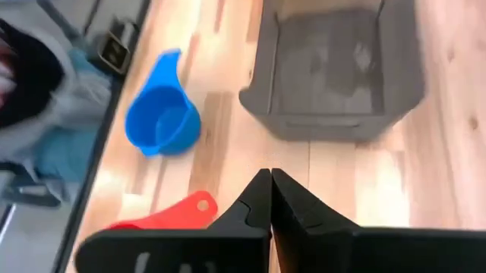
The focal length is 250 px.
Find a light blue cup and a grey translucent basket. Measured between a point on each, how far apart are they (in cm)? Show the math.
Light blue cup: pixel (162, 122), depth ≈ 32.2 cm
Grey translucent basket: pixel (336, 86), depth ≈ 27.0 cm
Difference across the image ≈ 21.2 cm
Depth difference = 32.2 - 27.0 = 5.2 cm
Total distance = √(difference across the image² + depth difference²) = √(21.2² + 5.2²) = 21.8 cm
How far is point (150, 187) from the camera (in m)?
0.296
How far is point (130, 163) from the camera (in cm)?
31.8
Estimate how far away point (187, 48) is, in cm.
35.8
